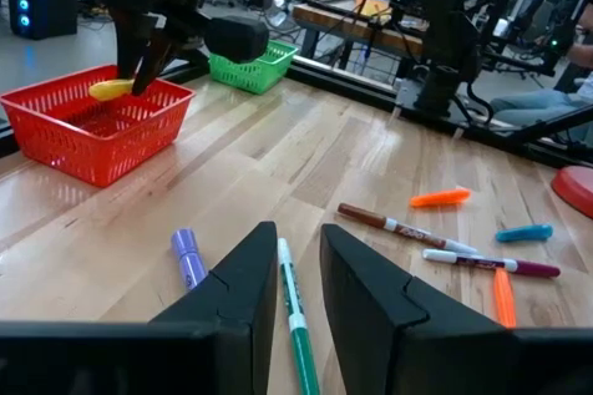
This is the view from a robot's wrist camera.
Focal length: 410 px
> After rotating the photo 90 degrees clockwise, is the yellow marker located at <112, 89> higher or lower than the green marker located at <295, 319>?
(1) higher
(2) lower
1
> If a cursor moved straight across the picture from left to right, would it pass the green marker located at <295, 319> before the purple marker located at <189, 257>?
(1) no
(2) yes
1
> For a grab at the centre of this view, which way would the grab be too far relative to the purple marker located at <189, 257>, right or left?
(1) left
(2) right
2
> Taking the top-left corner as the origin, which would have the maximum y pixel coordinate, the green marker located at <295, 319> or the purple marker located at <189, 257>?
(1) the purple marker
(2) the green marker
2
